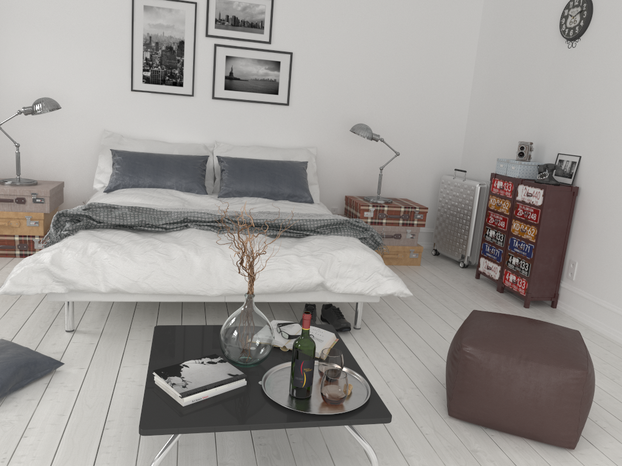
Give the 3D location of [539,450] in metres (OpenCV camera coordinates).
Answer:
(0.95, 0.90, 2.23)

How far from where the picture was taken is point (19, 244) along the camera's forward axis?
4.22 metres

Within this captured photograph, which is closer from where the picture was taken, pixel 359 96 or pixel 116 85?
pixel 116 85

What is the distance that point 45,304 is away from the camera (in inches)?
131

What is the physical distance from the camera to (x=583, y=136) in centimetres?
392

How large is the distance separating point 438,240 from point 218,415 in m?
4.02

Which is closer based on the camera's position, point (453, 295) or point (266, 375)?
point (266, 375)

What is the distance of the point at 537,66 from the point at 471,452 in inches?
136

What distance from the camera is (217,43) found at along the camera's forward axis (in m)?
4.87

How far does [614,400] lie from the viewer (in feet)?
8.93

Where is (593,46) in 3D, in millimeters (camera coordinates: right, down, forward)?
(2019, -1336, 3854)

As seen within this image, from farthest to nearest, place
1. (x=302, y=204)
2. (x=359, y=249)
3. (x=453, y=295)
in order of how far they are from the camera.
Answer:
1. (x=302, y=204)
2. (x=453, y=295)
3. (x=359, y=249)

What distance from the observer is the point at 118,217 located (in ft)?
10.5

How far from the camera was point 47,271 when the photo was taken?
2.74 metres

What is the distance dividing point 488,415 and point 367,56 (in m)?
3.82

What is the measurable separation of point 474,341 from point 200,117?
3.51 m

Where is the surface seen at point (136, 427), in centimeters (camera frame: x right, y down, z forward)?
(-70, 78, 216)

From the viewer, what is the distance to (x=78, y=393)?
7.82 ft

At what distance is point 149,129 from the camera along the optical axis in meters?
4.91

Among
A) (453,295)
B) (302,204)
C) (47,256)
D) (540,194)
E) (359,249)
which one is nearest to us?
(47,256)

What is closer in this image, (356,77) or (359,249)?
(359,249)

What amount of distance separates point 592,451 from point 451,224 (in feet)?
10.2

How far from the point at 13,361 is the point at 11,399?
170 millimetres
